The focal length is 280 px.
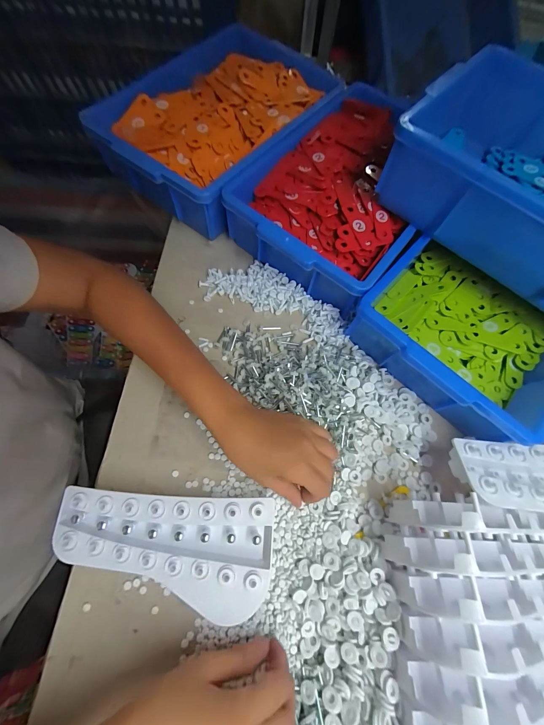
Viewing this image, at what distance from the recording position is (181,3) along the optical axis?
55.4 centimetres

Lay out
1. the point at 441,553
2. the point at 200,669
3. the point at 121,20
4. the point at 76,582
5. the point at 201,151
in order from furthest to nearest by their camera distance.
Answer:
the point at 121,20, the point at 201,151, the point at 76,582, the point at 441,553, the point at 200,669

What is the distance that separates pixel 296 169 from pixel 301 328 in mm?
236

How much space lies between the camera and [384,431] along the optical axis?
37.8 centimetres

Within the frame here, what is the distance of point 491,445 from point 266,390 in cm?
27.2

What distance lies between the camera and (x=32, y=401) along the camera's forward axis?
1.008ft

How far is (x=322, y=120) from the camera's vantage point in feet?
1.43

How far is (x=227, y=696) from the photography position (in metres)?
0.23

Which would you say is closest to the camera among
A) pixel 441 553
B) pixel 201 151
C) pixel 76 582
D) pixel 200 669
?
pixel 200 669

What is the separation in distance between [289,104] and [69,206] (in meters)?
0.80

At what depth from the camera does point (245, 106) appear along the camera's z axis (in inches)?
17.61

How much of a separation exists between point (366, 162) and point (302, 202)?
11.5cm

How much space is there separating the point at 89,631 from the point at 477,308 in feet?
2.00

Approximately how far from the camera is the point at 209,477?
34.9cm

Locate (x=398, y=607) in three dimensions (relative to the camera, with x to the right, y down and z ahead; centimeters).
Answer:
(12.5, 24.3, 27.8)

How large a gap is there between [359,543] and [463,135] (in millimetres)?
617

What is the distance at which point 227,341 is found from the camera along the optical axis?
1.350ft

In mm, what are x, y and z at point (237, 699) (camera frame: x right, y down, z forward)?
(-28, 272, 226)

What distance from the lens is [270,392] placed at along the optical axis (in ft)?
1.22

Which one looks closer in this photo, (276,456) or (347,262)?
(276,456)

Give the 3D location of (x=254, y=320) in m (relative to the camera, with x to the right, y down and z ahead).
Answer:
(-0.026, -0.065, 0.427)

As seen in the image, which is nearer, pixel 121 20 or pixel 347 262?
pixel 347 262

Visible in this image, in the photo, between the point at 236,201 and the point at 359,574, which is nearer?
the point at 359,574
